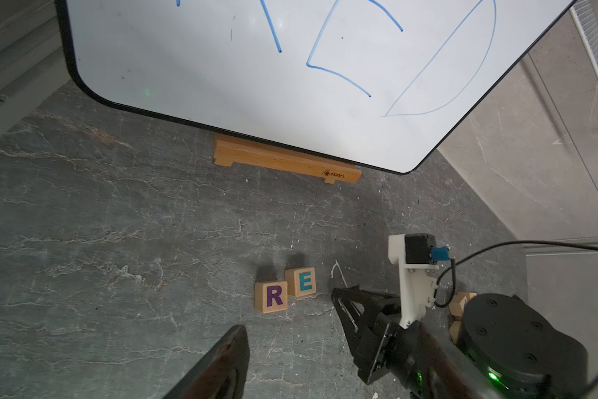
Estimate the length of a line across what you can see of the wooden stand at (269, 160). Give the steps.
True size: about 18.8 cm
Endpoints: (214, 148), (357, 180)
Size in the image = sqrt((357 - 214)^2 + (180 - 148)^2) = 147 px
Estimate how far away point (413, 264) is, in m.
0.254
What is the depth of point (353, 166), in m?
0.348
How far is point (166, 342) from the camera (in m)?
0.228
